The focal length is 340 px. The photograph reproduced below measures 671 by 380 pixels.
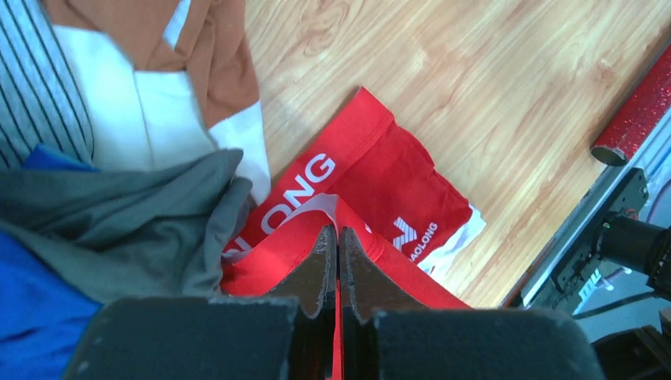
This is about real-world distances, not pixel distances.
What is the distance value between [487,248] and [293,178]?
240 mm

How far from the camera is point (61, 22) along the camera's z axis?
163 millimetres

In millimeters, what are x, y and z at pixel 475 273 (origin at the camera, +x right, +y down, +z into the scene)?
(145, 87, 371)

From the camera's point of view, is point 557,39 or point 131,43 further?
point 557,39

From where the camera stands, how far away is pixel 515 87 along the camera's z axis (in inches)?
12.82

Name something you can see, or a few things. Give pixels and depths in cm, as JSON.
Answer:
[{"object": "brown garment", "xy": [217, 47], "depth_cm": 19.0}, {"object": "grey garment", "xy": [135, 214], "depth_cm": 15.9}]

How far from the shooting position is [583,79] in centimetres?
36.9

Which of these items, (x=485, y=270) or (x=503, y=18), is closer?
(x=503, y=18)

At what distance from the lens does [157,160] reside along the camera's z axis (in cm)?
19.9

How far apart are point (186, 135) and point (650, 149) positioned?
59.2 cm

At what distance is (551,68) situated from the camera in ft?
1.123

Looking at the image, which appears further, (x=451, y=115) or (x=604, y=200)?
(x=604, y=200)

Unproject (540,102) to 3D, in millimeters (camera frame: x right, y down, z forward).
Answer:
(203, -93, 347)

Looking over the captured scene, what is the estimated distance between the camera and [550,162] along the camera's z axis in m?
0.380

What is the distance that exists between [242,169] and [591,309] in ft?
1.852

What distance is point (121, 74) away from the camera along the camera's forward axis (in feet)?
0.591

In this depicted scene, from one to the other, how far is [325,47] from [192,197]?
135 mm

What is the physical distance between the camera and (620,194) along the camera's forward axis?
0.454 metres
